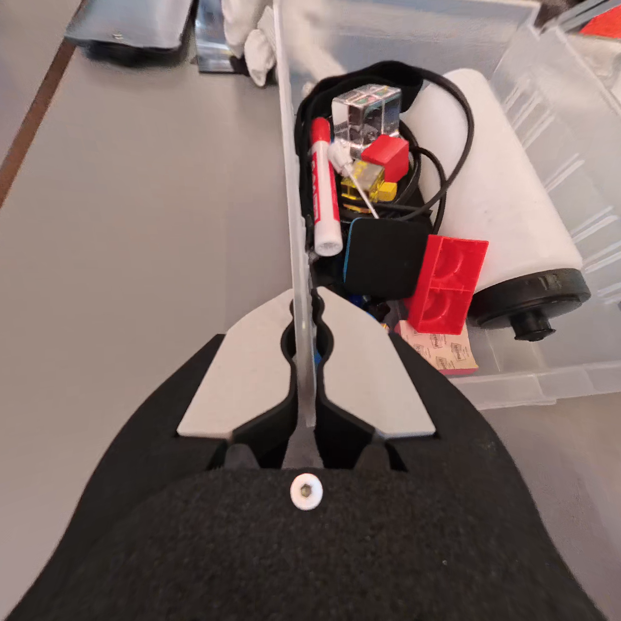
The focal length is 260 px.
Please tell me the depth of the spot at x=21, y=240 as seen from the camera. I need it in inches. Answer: 8.1 inches
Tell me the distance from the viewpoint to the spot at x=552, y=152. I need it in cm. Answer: 19.3 centimetres
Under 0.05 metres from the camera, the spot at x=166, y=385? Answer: Nope
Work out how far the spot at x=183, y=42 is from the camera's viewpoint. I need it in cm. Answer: 30.6 centimetres
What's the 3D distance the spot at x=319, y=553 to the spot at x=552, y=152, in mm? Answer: 280 millimetres
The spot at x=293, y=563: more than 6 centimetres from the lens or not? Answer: Nope
